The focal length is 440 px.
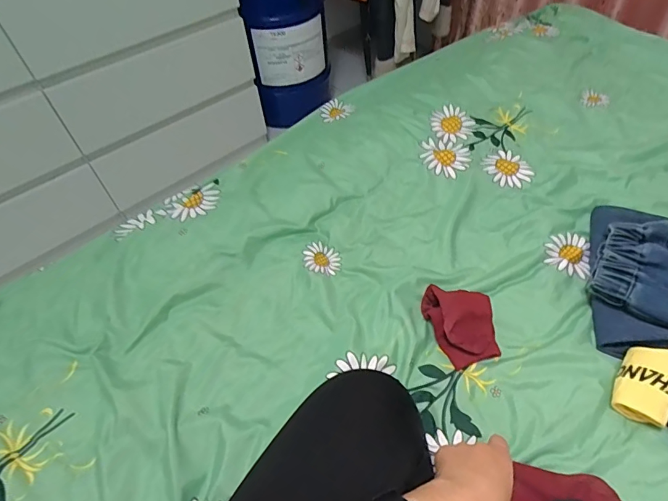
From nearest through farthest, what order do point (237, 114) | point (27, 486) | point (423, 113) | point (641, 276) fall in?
point (27, 486) → point (641, 276) → point (423, 113) → point (237, 114)

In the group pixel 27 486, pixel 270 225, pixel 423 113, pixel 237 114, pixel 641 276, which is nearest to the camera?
pixel 27 486

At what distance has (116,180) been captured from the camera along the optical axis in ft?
4.39

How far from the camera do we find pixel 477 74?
0.97m

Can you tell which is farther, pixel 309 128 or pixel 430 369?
pixel 309 128

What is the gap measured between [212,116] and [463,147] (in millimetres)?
945

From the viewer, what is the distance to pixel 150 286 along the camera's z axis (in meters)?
0.64

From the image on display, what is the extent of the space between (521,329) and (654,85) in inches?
28.63

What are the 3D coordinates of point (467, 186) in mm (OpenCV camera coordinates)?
(234, -113, 751)

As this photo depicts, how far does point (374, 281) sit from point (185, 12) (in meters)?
1.17

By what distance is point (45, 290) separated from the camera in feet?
2.13

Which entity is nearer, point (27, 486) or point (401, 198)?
point (27, 486)

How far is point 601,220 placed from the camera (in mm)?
679

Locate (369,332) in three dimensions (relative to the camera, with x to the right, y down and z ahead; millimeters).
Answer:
(48, 110, 587)

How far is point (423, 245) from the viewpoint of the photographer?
68.6cm

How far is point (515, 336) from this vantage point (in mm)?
579

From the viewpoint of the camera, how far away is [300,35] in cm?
159.2

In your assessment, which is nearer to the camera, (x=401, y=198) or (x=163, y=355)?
(x=163, y=355)

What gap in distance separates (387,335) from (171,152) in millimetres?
1072

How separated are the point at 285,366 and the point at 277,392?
0.121 feet

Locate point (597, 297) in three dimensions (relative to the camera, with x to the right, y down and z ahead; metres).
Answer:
(0.370, 0.065, 0.585)

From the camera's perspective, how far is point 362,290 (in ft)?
2.09

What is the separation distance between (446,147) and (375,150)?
137 millimetres
